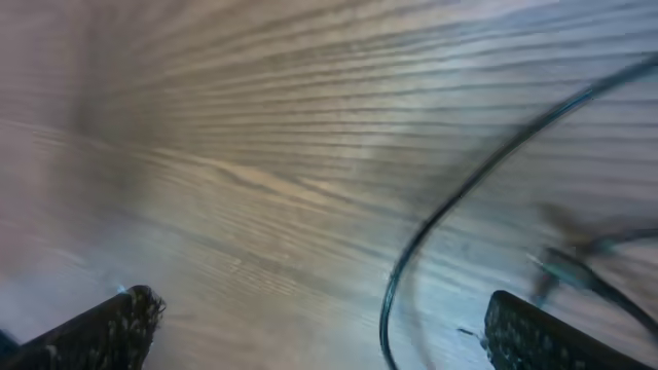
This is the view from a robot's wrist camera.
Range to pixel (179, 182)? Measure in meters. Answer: approx. 0.295 meters
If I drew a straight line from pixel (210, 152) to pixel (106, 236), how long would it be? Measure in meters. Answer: approx. 0.212 meters
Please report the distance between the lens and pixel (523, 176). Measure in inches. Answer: approx. 6.6 inches
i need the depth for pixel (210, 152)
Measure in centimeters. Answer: approx. 26.9 centimeters
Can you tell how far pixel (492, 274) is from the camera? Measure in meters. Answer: approx. 0.184 meters
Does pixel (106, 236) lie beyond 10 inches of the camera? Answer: yes
